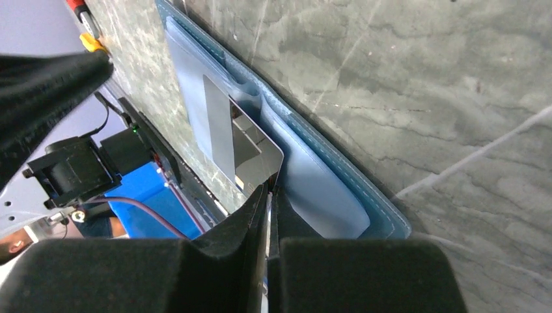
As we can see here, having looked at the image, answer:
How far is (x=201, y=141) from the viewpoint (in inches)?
7.87

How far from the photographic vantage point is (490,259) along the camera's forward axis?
0.08 metres

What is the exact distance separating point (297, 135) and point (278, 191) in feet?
0.10

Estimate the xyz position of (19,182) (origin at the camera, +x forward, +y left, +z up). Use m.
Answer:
(0.343, 0.321, -0.034)

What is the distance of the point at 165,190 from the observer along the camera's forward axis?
61.1cm

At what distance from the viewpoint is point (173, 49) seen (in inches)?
5.98

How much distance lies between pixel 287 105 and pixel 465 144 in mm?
64

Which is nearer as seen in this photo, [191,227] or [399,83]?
[399,83]

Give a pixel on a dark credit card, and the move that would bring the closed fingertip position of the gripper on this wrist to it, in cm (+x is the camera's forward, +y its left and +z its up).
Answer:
(247,147), offset (-0.6, 1.1, 2.3)

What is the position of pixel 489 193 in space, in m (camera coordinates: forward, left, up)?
(0.067, -0.050, -0.009)

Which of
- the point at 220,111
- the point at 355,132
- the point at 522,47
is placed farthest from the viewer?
the point at 220,111

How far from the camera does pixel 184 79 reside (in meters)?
0.16

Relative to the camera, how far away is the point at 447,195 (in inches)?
3.01

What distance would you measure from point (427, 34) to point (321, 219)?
9.0cm

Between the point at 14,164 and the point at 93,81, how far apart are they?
0.05 meters

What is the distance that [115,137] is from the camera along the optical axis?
0.42 metres

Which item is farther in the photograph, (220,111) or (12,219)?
(12,219)

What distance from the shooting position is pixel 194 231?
1.773ft
